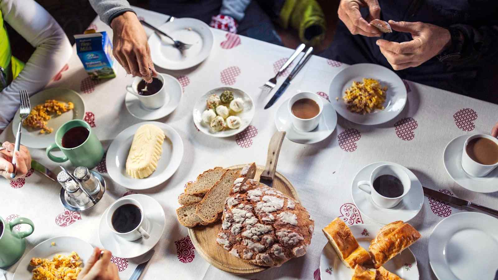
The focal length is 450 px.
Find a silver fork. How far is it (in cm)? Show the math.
Location: (22, 116)
Edge pixels: (11, 178), (25, 90)
Apparent size = √((25 − 11)² + (178 − 90)²) = 89 px
Physical size ≈ 21.1 cm
Distance = focal length × physical size / apparent size = 450 × 21.1 / 89 = 106.7 cm
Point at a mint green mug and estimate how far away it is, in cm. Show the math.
Location: (80, 151)
Edge pixels: (55, 139), (103, 156)
Apparent size = √((103 − 55)² + (156 − 139)²) = 51 px
Physical size ≈ 11.2 cm
Distance = focal length × physical size / apparent size = 450 × 11.2 / 51 = 98.8 cm
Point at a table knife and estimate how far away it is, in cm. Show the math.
Location: (290, 77)
Edge pixels: (266, 108), (312, 47)
Apparent size = √((312 − 266)² + (108 − 47)²) = 76 px
Physical size ≈ 19.4 cm
Distance = focal length × physical size / apparent size = 450 × 19.4 / 76 = 114.9 cm
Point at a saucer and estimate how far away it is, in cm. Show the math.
Location: (387, 213)
Edge pixels: (351, 189), (421, 206)
Apparent size = √((421 − 351)² + (206 − 189)²) = 72 px
Physical size ≈ 14.8 cm
Distance = focal length × physical size / apparent size = 450 × 14.8 / 72 = 92.5 cm
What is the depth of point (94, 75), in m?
1.139
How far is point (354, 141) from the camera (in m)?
1.025
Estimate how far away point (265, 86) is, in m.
1.110
